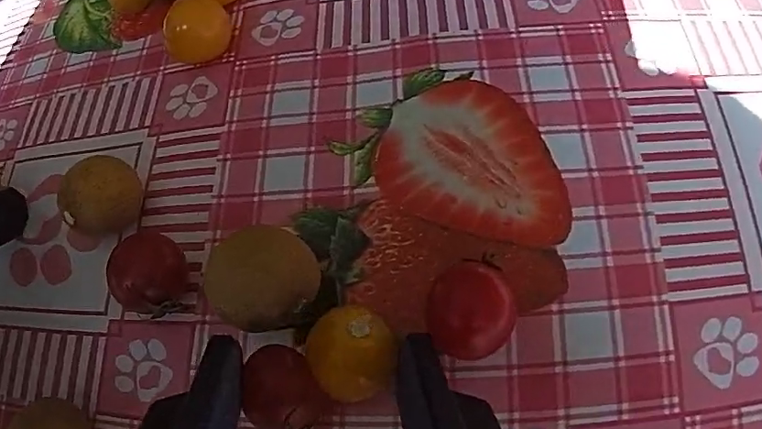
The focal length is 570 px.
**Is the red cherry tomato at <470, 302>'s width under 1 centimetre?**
No.

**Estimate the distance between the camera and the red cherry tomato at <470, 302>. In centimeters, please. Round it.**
12

